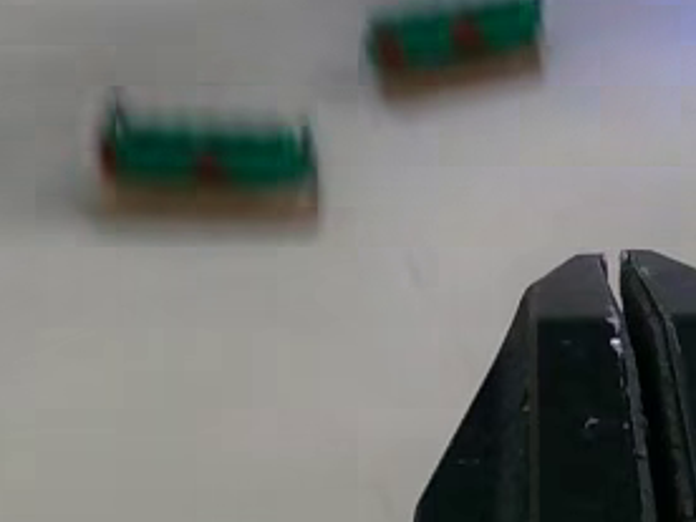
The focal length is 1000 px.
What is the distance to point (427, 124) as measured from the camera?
0.829 feet

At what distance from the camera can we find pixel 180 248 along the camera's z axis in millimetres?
233

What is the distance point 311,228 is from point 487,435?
0.166 meters

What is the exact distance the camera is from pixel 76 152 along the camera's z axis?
255 millimetres

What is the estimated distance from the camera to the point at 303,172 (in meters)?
0.228

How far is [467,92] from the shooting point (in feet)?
0.853

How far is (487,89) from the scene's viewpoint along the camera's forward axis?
26.0cm

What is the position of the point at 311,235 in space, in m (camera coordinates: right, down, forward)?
(-0.008, -0.006, 0.233)

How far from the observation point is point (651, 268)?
8.3 centimetres

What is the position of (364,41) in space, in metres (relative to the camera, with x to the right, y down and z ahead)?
(0.005, -0.061, 0.274)

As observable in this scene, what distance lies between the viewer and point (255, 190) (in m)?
0.230

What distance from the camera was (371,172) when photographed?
0.244 metres

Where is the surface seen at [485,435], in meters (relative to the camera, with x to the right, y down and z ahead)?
(0.010, 0.012, 0.071)
